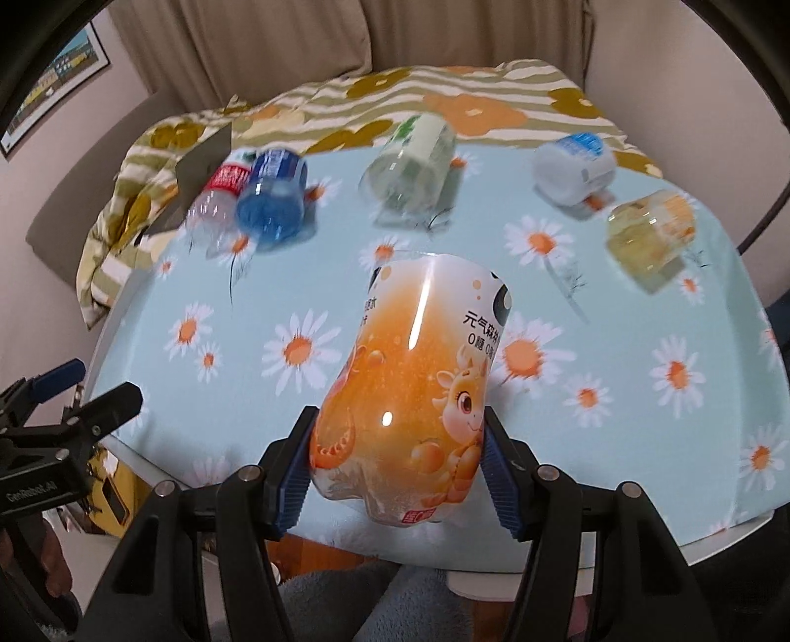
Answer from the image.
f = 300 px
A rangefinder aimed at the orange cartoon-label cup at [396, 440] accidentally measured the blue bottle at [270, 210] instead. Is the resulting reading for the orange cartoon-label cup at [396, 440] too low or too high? Too high
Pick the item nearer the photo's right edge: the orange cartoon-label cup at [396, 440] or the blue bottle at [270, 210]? The orange cartoon-label cup
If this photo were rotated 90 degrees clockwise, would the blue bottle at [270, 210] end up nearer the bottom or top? Top
